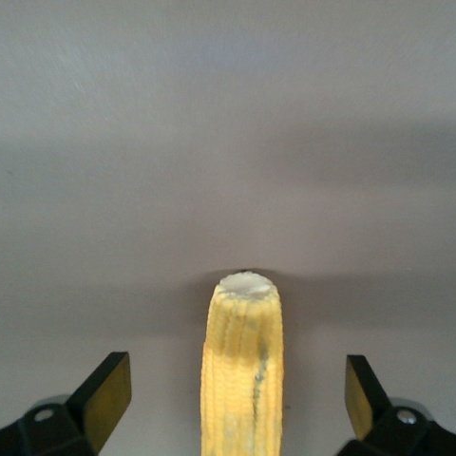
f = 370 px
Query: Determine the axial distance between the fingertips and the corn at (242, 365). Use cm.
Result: 2.5 cm
